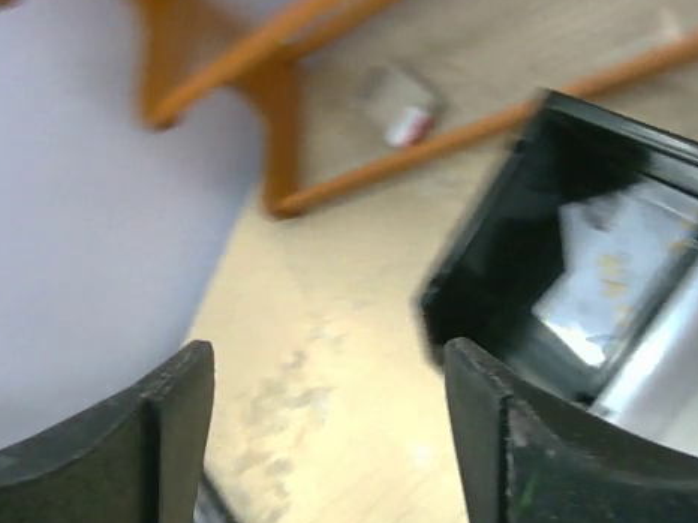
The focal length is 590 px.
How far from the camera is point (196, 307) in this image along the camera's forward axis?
0.716 metres

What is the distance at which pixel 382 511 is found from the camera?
432 mm

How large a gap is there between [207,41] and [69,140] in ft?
0.536

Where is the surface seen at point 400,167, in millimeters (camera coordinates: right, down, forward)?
(41, -75, 474)

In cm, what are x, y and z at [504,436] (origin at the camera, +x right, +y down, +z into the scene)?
(2.6, 2.9, 9.8)

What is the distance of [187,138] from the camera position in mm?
622

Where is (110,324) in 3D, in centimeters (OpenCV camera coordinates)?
(-27.2, 7.2, 65.8)

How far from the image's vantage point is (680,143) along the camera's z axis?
0.886 feet

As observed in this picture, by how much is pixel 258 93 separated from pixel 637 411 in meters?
0.440

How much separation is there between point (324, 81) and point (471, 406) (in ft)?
1.697

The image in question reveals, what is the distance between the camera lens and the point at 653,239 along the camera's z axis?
0.339 m

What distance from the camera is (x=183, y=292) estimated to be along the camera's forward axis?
69.6 centimetres

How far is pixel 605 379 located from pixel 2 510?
0.867 ft

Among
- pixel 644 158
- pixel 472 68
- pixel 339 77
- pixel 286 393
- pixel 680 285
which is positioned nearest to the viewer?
pixel 680 285

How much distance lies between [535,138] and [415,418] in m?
0.216

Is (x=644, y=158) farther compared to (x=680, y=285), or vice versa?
(x=644, y=158)

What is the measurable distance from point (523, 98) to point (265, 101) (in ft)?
0.840

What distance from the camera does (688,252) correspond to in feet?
0.846

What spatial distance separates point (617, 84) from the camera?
0.365 m

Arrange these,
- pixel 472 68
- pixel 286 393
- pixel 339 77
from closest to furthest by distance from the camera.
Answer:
pixel 472 68 → pixel 286 393 → pixel 339 77

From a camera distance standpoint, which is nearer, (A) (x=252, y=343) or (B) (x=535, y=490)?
(B) (x=535, y=490)

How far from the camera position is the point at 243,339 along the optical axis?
59.7cm

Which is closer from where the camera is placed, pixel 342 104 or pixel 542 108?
pixel 542 108
